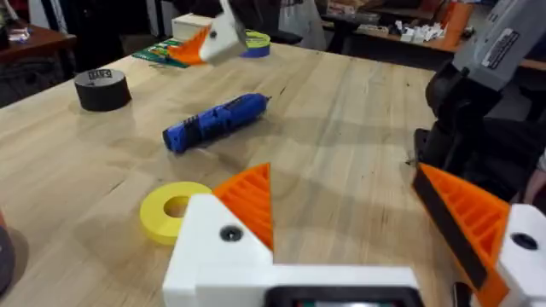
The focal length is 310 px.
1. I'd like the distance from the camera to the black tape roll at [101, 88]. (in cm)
53.9 cm
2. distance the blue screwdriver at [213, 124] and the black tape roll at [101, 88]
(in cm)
21.7 cm
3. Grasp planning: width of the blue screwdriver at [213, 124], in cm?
4.9 cm
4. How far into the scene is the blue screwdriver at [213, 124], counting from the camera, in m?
0.497 m
